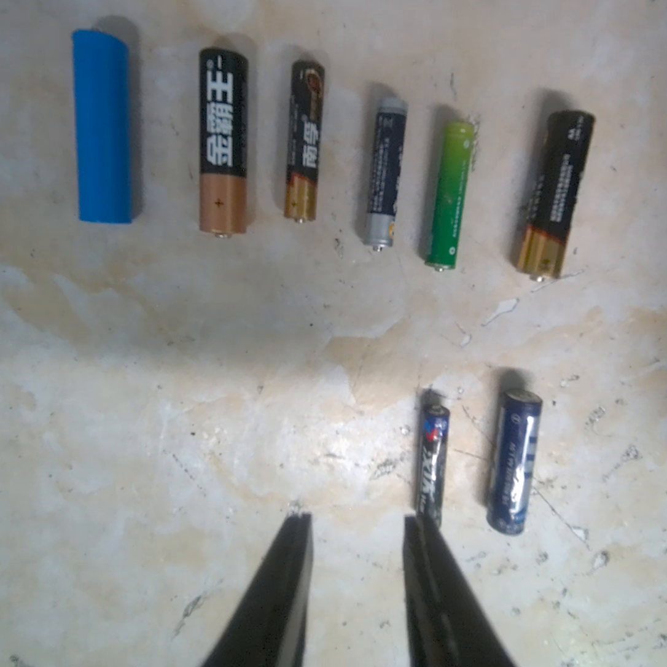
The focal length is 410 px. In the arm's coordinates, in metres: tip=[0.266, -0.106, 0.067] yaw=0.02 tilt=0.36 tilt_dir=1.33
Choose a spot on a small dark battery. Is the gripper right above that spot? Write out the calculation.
Small dark battery: pixel (434, 436)
Going straight down, the gripper lands at: (355, 428)
Gap right in the picture ≈ 0.027 m
Gap up in the picture ≈ 0.000 m
Picture right, in the arm's axes = (cos(yaw), sin(yaw)) = (cos(0.02), sin(0.02)) = (1.000, 0.020)
Picture up, in the arm's axes = (-sin(yaw), cos(yaw)) = (-0.020, 1.000)
Move = gap right * picture right + gap up * picture up = 0.027 * (1.000, 0.020) + 0.000 * (-0.020, 1.000) = (0.027, 0.001) m
Goal = tip + move = (0.266, -0.106) + (0.027, 0.001) = (0.293, -0.105) m
Length of the move = sqrt(0.027^2 + 0.001^2) = 0.027 m
Lined up (within 0.02 m)? 0.027 >= 0.02, so no
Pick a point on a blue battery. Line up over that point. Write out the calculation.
Blue battery: pixel (98, 50)
Going straight down, the gripper lands at: (355, 428)
Gap right in the picture ≈ -0.070 m
Gap up in the picture ≈ 0.112 m
Picture right, in the arm's axes = (cos(yaw), sin(yaw)) = (cos(0.02), sin(0.02)) = (1.000, 0.020)
Picture up, in the arm's axes = (-sin(yaw), cos(yaw)) = (-0.020, 1.000)
Move = gap right * picture right + gap up * picture up = -0.070 * (1.000, 0.020) + 0.112 * (-0.020, 1.000) = (-0.072, 0.111) m
Goal = tip + move = (0.266, -0.106) + (-0.072, 0.111) = (0.194, 0.005) m
Length of the move = sqrt((-0.072)^2 + 0.111^2) = 0.132 m
Lined up to begin with (within 0.02 m)? 0.132 >= 0.02, so no
